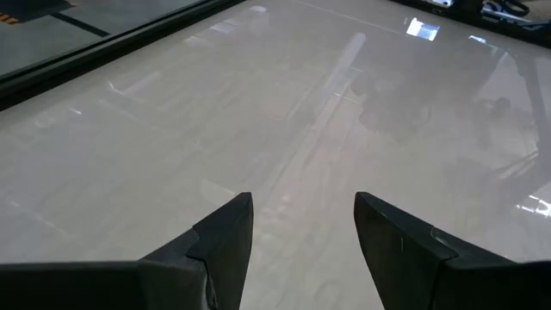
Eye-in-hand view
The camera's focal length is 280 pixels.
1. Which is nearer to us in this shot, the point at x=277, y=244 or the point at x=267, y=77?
point at x=277, y=244
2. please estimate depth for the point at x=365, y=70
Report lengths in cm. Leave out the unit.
37.7
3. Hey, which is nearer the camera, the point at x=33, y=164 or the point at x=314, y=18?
point at x=33, y=164
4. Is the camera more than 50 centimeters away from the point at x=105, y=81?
no
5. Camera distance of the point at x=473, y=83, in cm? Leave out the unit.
39.8
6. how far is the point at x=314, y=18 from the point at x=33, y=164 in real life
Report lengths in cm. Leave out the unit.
43.5
